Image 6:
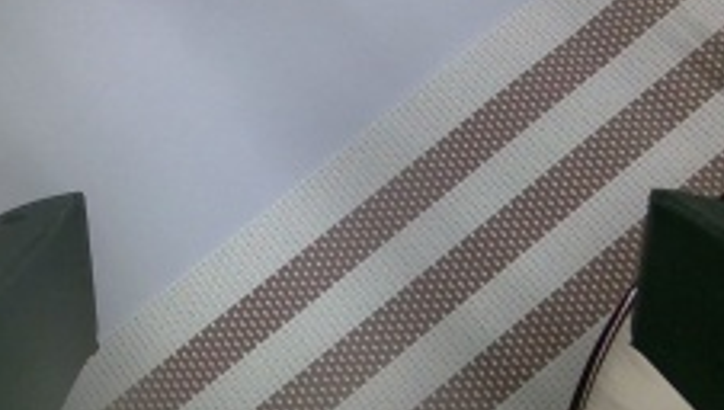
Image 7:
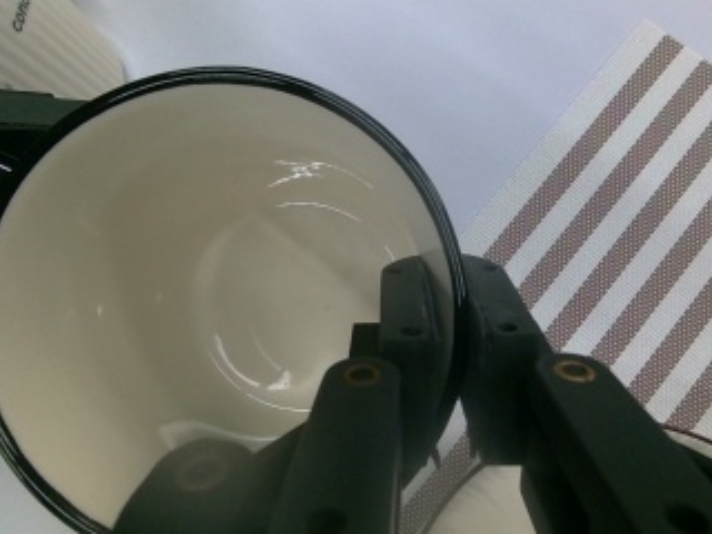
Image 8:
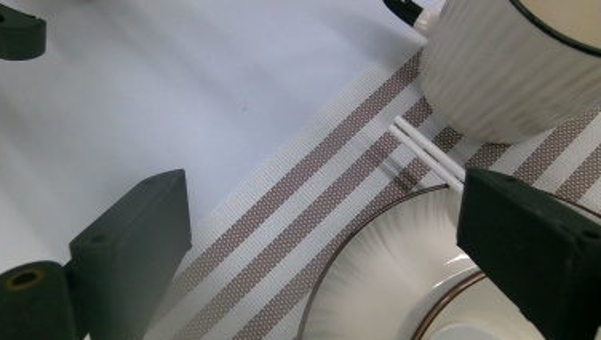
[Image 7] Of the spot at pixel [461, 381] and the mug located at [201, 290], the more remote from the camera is the mug located at [201, 290].
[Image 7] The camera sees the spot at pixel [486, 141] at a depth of 24.2 cm.
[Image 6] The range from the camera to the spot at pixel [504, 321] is 16.9 cm.
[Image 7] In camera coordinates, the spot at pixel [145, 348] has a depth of 13.4 cm.
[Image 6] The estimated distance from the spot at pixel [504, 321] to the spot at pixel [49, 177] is 12.3 cm.
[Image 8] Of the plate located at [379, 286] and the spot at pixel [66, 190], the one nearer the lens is the plate located at [379, 286].
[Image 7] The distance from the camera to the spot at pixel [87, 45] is 23.6 cm.
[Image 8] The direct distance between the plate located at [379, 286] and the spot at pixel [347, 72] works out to 13.0 cm.
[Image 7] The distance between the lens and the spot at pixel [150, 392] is 12.6 cm.
